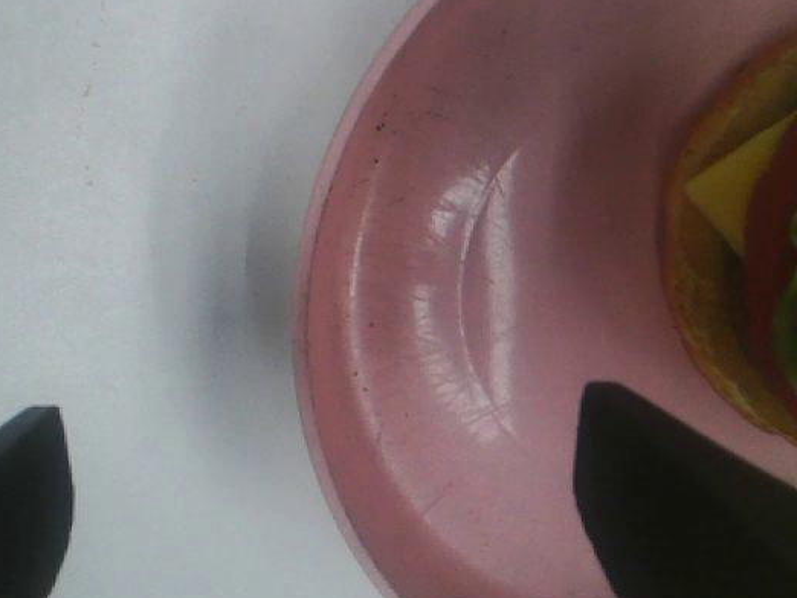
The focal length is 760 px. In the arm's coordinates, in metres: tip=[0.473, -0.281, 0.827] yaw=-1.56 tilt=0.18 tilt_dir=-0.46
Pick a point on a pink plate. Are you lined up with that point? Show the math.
Pink plate: pixel (460, 292)
Where the gripper would land: (278, 316)
Error right in the picture ≈ 0.043 m
Error up in the picture ≈ 0.008 m
Picture right, in the arm's axes = (cos(yaw), sin(yaw)) = (cos(-1.56), sin(-1.56)) = (0.011, -1.000)
Picture up, in the arm's axes = (-sin(yaw), cos(yaw)) = (1.000, 0.011)
Move = error right × picture right + error up × picture up = 0.043 × (0.011, -1.000) + 0.008 × (1.000, 0.011) = (0.008, -0.043) m
Target = tip + move = (0.473, -0.281) + (0.008, -0.043) = (0.481, -0.324) m
Distance to move = √(0.008² + (-0.043)²) = 0.044 m
Lined up (within 0.02 m)? 0.044 ≥ 0.02, so no
